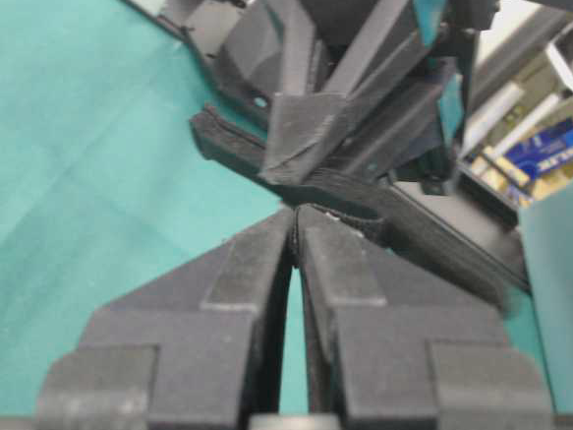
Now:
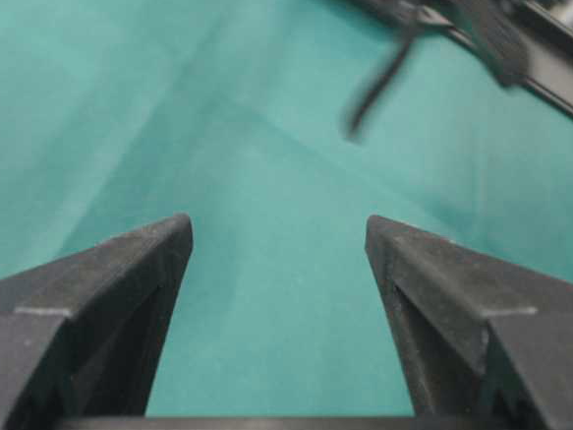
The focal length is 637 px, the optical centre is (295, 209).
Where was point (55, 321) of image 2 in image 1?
on the gripper
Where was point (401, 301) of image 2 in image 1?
on the gripper
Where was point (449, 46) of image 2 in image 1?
hidden
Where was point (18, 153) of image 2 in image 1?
out of view
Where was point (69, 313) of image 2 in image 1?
on the gripper
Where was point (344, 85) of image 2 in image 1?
[236, 198]
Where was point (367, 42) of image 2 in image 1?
hidden
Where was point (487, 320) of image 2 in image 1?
on the gripper
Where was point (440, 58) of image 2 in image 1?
hidden
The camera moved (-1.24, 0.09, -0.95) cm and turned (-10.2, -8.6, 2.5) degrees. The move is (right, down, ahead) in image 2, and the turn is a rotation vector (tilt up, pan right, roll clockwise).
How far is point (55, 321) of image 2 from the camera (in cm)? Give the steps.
Match in image 1: it moves with the camera, so can't triangulate
Depth by eye ~ 7.9 cm
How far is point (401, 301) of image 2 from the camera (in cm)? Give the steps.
Match in image 1: it moves with the camera, so can't triangulate
Depth by eye ~ 13.3 cm
